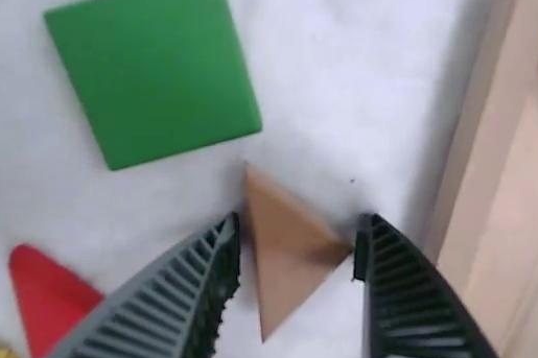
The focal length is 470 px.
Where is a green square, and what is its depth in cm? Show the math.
Position in the image: (150, 51)
Edges: (76, 93), (239, 45)
Span in pixels = sqrt((239 - 76)^2 + (93 - 45)^2) = 170 px
Actual span: about 3.5 cm
Distance from the camera = focal length * actual span / span in pixels = 470 * 3.5 / 170 = 9.7 cm
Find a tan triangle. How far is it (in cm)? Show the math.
Position in the image: (297, 247)
Edges: (253, 253), (344, 244)
Span in pixels = sqrt((344 - 253)^2 + (253 - 244)^2) = 91 px
Actual span: about 2.2 cm
Distance from the camera = focal length * actual span / span in pixels = 470 * 2.2 / 91 = 11.4 cm
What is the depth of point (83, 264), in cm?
12.0
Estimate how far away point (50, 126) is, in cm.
10.7
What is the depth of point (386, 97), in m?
0.106
